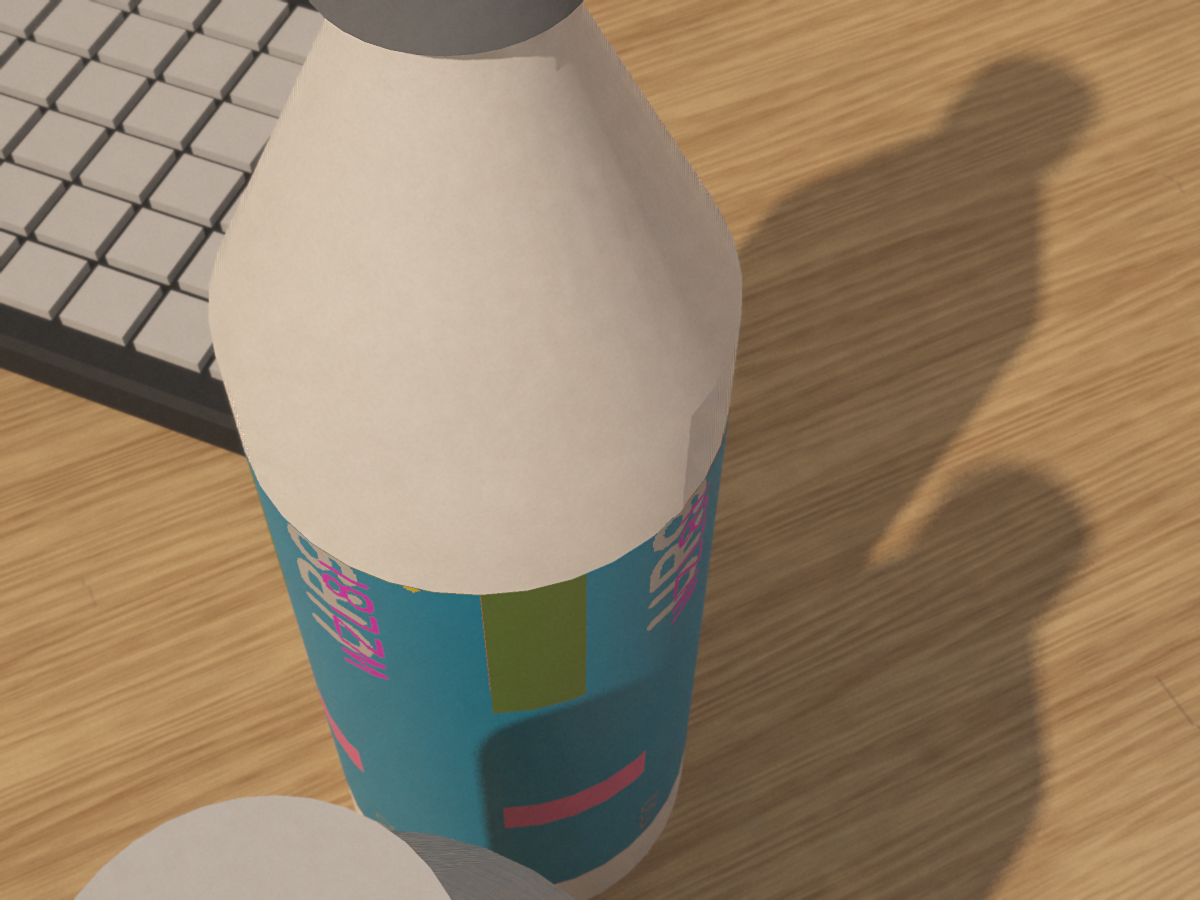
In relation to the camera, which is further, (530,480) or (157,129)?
(157,129)

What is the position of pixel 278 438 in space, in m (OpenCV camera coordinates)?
(-0.037, -0.001, 0.184)

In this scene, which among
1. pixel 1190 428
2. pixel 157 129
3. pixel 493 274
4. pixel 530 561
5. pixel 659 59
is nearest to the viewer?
pixel 493 274

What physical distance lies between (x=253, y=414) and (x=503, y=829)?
0.103m

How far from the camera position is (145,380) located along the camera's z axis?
35.0 centimetres

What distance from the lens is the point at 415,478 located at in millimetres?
178

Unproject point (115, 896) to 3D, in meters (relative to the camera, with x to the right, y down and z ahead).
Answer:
(-0.034, 0.031, 0.111)

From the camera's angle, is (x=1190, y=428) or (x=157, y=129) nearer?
(x=1190, y=428)

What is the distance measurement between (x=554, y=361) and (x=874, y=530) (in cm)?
18.8

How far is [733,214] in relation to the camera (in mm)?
398

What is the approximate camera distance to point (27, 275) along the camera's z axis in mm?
363

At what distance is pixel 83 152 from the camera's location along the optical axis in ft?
1.261

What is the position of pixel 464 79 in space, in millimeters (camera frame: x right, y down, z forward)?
(-13, -36, 154)

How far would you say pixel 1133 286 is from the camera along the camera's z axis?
0.386m

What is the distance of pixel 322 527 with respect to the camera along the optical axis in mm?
194

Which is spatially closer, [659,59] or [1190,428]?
[1190,428]

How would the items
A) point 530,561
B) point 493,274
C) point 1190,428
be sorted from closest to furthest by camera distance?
point 493,274 < point 530,561 < point 1190,428

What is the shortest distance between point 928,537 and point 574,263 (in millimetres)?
196

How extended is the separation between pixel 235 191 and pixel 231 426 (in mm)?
67

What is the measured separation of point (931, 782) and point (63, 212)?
9.16 inches

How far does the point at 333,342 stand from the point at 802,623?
182mm

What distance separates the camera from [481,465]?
17.7cm

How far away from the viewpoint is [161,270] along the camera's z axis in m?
0.364
